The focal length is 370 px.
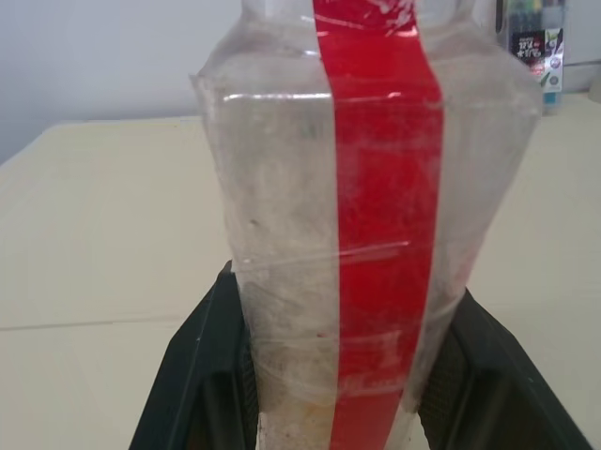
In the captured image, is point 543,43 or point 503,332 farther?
point 543,43

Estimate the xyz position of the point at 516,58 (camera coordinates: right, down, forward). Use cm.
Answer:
(27.5, -21.7, 47.2)

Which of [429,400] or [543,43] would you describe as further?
[543,43]

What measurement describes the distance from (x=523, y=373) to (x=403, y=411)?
0.072ft

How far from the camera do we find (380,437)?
0.229 feet

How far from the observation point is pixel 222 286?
0.071 m

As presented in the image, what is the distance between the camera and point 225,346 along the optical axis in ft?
0.196

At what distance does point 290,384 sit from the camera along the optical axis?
6.6cm

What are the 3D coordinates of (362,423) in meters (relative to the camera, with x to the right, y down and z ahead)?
(0.011, 0.037, 0.068)

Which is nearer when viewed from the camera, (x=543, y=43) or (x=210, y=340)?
(x=210, y=340)

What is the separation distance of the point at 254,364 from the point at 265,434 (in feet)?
0.057

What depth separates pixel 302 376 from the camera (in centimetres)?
6.4

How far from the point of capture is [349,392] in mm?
65

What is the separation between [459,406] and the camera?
61mm

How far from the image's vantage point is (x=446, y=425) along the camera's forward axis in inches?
2.47

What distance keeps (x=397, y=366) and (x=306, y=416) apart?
0.065ft

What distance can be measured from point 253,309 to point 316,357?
0.045 feet

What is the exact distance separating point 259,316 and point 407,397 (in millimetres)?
31

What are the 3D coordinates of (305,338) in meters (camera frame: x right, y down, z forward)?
(0.000, 0.019, 0.063)

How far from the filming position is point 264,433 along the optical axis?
0.072 meters
